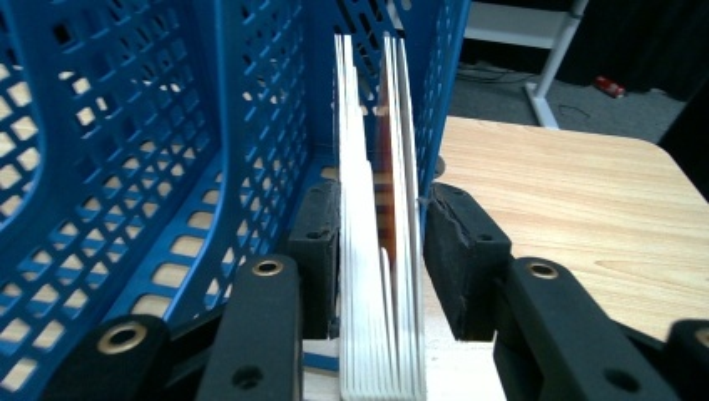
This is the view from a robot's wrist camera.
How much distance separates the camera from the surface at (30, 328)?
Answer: 16.4 centimetres
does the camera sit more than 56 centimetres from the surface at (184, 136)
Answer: no
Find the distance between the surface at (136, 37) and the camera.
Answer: 19.9 centimetres
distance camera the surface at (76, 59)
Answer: 16.3 centimetres
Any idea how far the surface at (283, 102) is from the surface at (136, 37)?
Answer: 8.7 centimetres
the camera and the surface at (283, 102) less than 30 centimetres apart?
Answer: yes
